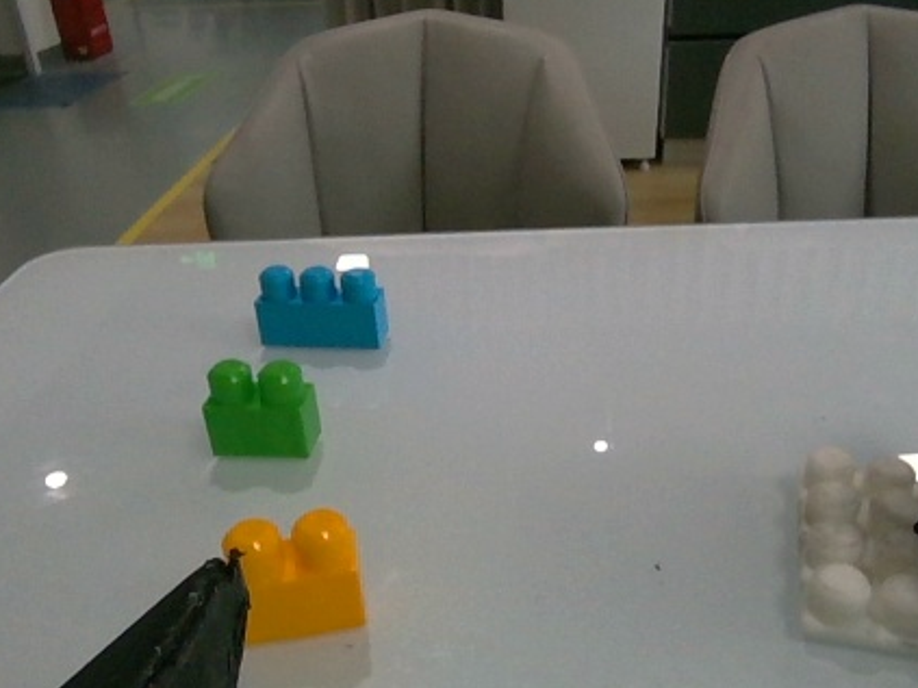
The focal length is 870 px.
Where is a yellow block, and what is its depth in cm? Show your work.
Location: (296, 574)
Opposite edges: (289, 534), (305, 637)
Size in the image = √((305 − 289)² + (637 − 534)²) = 104 px
Real size ≈ 5.2 cm
Distance = focal length × real size / size in the image = 870 × 5.2 / 104 = 43.5 cm
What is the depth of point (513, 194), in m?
1.04
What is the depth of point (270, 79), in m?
1.04
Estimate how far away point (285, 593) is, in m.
0.41
